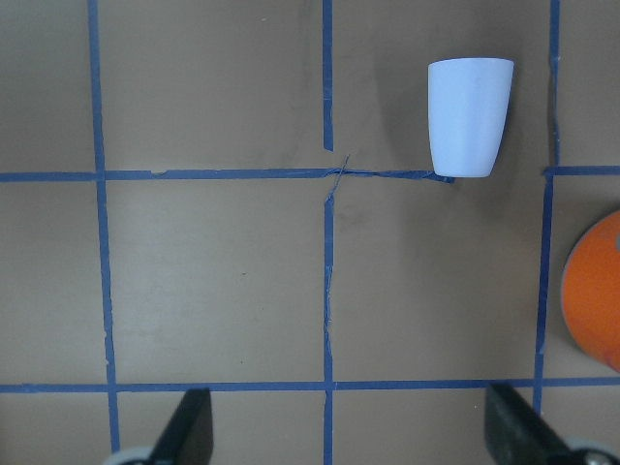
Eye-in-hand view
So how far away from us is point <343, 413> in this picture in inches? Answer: 20.2 inches
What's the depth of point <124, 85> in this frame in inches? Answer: 18.6 inches
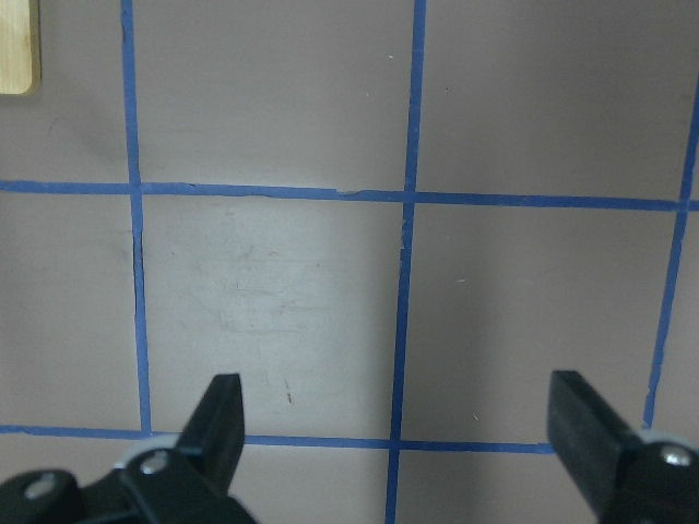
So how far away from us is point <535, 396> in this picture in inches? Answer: 18.9 inches
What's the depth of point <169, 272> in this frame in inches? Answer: 18.1 inches
